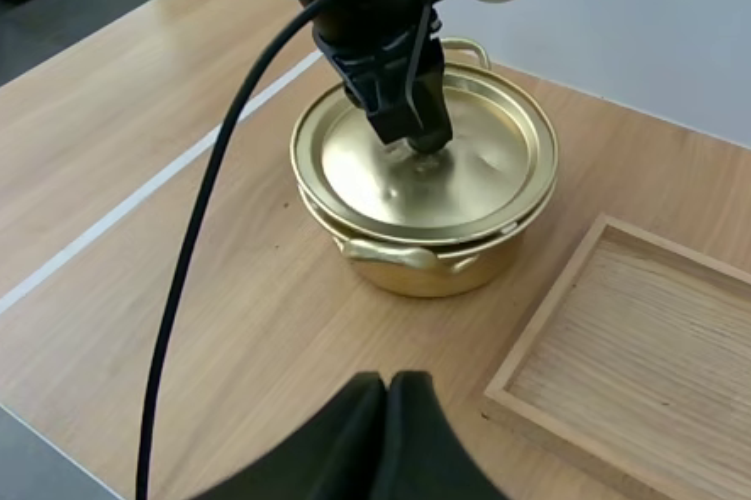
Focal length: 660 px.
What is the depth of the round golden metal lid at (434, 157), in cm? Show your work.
Real size ≈ 16.5 cm
Edges: (301, 186), (553, 132)
Apparent size = sqrt((553 - 301)^2 + (186 - 132)^2) = 258 px
Depth = focal length * real size / apparent size = 660 * 16.5 / 258 = 42.2 cm
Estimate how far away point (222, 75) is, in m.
0.606
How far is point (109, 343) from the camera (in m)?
0.415
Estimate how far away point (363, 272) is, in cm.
42.7
